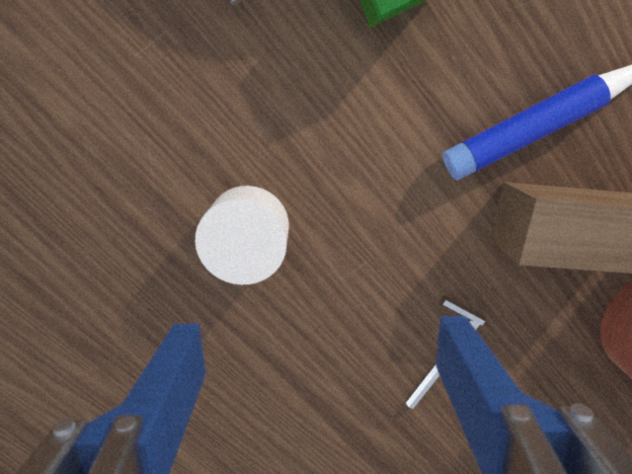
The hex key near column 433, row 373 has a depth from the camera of 11.4 inches.
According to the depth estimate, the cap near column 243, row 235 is 8.9 inches from the camera.
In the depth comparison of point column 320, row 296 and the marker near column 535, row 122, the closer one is the marker near column 535, row 122.
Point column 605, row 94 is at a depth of 8.6 inches.
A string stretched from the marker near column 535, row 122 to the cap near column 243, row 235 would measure 6.4 inches.
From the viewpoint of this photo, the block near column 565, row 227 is 8.7 inches away.
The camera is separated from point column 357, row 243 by 10.3 inches.
